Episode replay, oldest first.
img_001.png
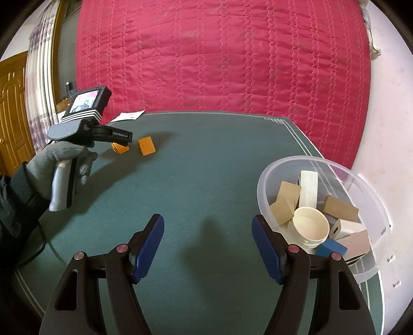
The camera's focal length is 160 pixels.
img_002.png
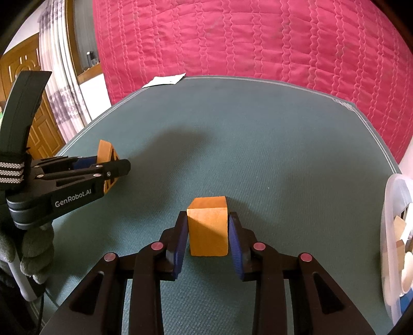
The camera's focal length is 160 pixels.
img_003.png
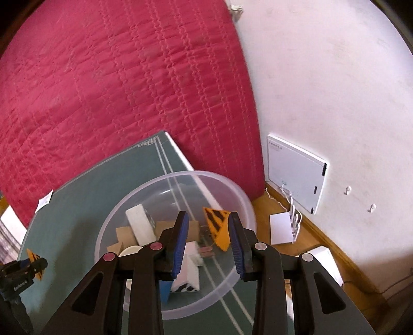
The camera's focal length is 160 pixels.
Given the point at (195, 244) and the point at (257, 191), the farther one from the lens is the point at (257, 191).
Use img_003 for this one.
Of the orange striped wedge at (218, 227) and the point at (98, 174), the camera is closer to the orange striped wedge at (218, 227).
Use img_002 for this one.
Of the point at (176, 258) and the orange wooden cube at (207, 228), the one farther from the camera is the orange wooden cube at (207, 228).
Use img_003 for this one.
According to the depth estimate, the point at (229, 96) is 712 millimetres from the camera.
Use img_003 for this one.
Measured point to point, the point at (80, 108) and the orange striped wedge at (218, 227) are 712 millimetres apart.
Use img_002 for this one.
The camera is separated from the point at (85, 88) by 1214 millimetres.
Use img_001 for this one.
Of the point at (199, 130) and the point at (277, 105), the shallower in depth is the point at (199, 130).
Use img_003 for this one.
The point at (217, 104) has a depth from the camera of 707 millimetres.
